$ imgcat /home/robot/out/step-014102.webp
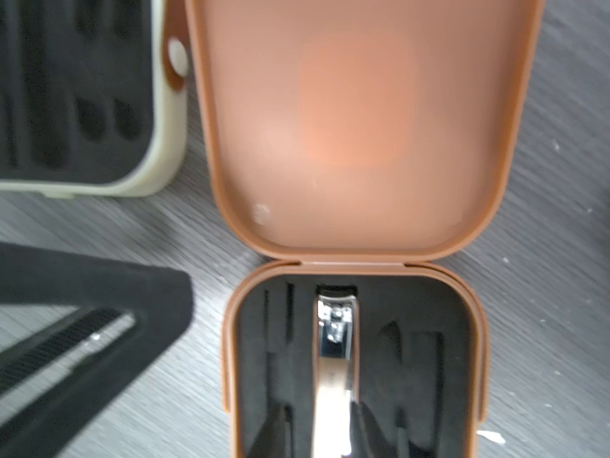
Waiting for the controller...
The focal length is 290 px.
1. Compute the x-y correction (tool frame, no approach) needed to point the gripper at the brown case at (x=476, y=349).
Jog 5.6cm to the right and 0.7cm up.
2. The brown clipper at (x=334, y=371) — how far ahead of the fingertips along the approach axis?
2.0cm more.
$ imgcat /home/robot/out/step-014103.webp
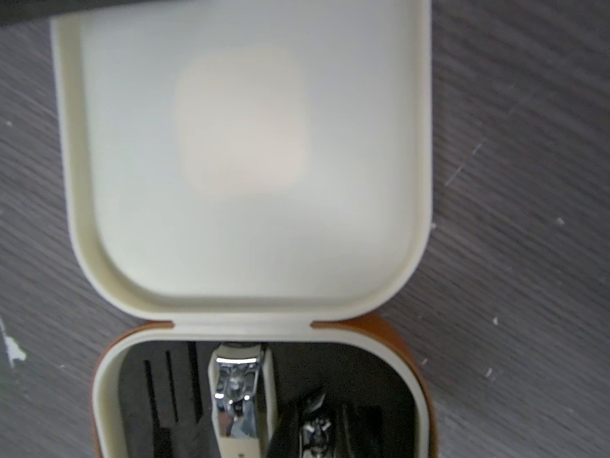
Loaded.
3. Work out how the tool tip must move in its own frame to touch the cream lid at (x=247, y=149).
The fingertips need to go 2.4cm to the left, 7.5cm up and 2.3cm forward.
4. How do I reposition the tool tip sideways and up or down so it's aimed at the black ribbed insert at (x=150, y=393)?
Translate 6.1cm to the left and 0.4cm up.
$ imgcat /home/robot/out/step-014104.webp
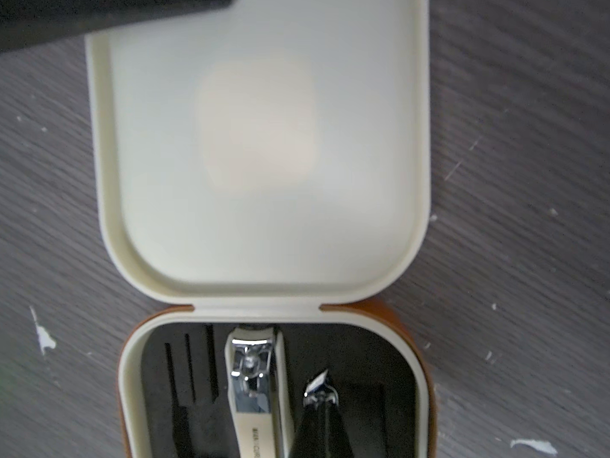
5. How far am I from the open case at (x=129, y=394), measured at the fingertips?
I'd put it at 7.8cm.
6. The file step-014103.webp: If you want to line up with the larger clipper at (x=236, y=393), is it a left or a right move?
Left, no doubt.
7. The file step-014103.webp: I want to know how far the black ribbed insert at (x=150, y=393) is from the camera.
9.7cm, roughly.
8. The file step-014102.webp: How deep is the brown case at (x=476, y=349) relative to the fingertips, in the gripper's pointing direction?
Approximately 2.1cm.
